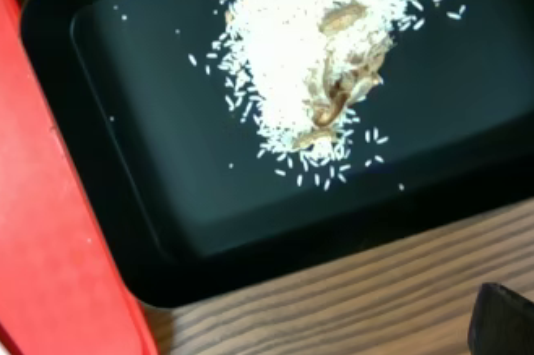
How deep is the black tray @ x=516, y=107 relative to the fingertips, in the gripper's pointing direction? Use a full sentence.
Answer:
Counting only the direction the gripper points, the black tray is ahead of the jaw tips by 178 millimetres.
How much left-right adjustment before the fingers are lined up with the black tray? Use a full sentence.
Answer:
To line the gripper up with the black tray, it needs to move 154 millimetres right.
